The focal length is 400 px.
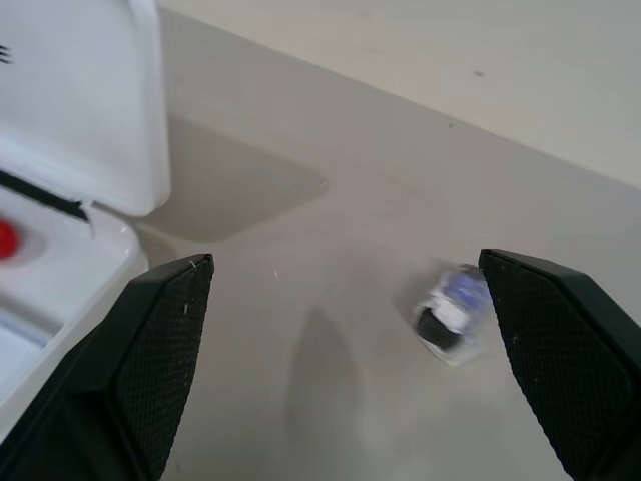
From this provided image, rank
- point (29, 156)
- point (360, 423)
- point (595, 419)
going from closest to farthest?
point (595, 419)
point (360, 423)
point (29, 156)

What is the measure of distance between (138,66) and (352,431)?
0.449 ft

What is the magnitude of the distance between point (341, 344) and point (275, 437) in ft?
0.141

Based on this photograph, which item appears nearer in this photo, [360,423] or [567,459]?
[567,459]

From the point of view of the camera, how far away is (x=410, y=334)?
0.158 m

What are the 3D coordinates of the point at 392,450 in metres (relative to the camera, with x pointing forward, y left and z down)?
(0.126, -0.025, 0.068)

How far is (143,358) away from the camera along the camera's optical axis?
0.064 meters

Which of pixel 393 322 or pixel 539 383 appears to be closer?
pixel 539 383

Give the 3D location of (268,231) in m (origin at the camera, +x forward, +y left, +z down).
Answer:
(0.185, 0.021, -0.003)

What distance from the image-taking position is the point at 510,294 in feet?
0.290

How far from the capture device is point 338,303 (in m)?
0.164

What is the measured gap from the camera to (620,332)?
63mm

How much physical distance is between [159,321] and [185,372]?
0.018 m

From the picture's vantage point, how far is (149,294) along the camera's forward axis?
7.1 centimetres

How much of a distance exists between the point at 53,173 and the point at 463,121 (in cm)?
24.0

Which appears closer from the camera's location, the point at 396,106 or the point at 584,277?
the point at 584,277

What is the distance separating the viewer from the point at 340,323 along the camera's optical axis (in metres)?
0.158

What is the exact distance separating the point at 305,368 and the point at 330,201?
0.293 ft

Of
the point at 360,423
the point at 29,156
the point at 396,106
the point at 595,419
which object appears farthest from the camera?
the point at 396,106

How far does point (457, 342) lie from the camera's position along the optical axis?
0.507ft

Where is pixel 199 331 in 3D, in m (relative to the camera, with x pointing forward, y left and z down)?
(0.092, 0.027, 0.022)

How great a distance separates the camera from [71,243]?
0.167 metres

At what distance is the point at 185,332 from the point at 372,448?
0.080 meters
